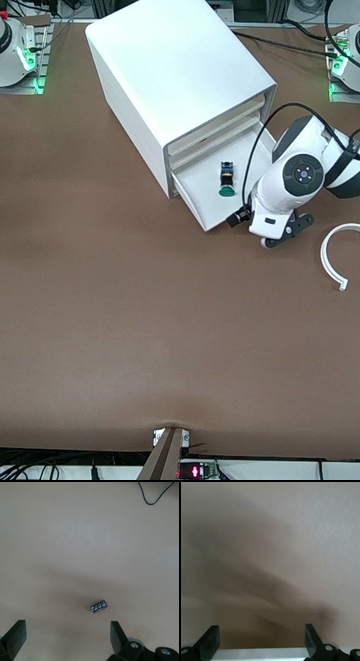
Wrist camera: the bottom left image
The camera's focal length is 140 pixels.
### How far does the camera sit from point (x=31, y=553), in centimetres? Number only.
55.1

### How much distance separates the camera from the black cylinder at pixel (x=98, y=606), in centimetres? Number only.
56.5

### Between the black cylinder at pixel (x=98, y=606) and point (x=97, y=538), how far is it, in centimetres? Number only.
26.4

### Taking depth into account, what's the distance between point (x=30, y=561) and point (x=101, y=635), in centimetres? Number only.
42.1

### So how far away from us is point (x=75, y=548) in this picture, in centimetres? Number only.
55.5

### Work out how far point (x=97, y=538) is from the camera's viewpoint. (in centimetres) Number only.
55.3

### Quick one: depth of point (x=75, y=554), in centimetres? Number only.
55.8

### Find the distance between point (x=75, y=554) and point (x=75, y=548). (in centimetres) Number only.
2.4

